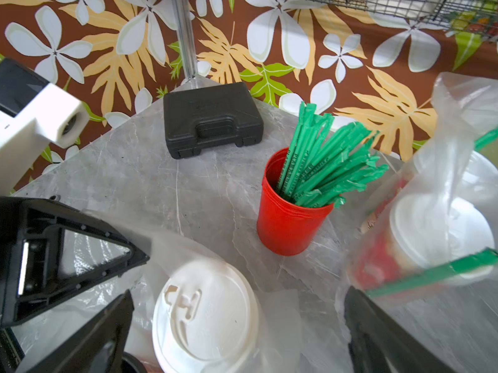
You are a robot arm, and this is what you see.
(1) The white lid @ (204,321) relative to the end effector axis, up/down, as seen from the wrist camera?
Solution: 7.1 centimetres down
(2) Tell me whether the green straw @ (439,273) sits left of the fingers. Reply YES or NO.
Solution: NO
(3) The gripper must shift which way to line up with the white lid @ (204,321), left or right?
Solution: left
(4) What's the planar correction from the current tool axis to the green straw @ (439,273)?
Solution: 18.6 centimetres right and 6.4 centimetres down
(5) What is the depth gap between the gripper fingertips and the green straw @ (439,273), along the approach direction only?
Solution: around 7.6 centimetres
